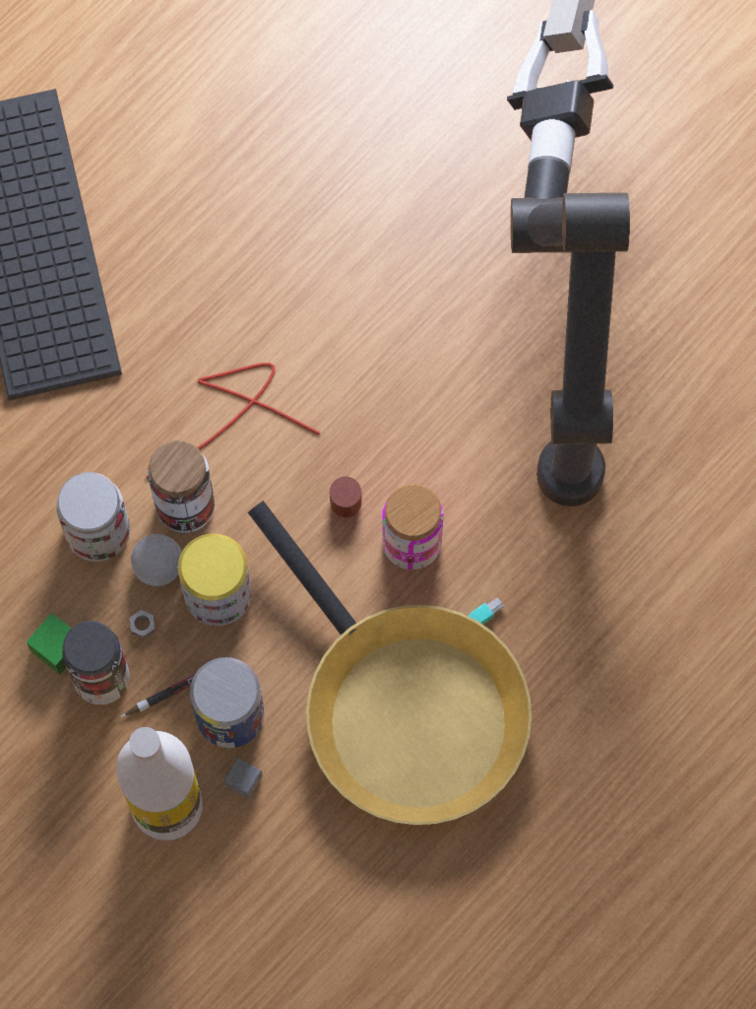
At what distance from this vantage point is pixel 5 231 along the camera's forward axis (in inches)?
128.02

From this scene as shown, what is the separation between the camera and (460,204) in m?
3.279

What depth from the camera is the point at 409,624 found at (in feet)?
10.184

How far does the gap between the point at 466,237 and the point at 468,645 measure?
483 mm

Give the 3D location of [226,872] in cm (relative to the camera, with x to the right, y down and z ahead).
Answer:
(-16.0, 39.0, 304.7)

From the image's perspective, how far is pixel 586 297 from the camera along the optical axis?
2.828 meters

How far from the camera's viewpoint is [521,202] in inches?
116.40

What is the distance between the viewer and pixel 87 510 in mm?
3051

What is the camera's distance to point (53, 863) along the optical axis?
3050 millimetres

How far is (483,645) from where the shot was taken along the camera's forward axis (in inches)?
121.82

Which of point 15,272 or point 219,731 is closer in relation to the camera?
point 219,731

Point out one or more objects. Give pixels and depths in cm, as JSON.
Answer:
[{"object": "can", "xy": [227, 703], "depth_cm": 299.0}, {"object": "plug", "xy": [486, 611], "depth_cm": 311.8}]

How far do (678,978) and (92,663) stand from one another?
69.8 centimetres

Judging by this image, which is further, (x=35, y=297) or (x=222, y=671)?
(x=35, y=297)

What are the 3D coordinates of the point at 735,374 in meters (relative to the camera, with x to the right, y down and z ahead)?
(0.401, -0.145, 3.216)

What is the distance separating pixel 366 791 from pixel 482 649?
198mm

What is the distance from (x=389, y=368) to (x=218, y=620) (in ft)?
1.162
